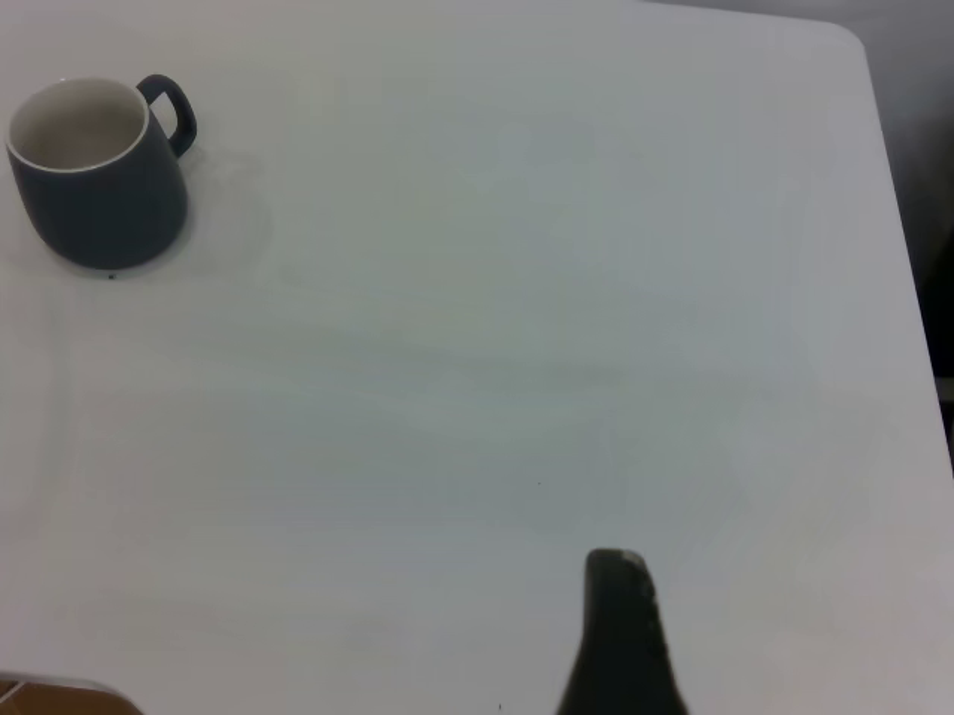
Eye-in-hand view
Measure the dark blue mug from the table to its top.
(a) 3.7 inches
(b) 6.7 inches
a

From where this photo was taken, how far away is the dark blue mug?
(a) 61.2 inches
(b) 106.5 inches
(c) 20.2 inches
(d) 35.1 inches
c

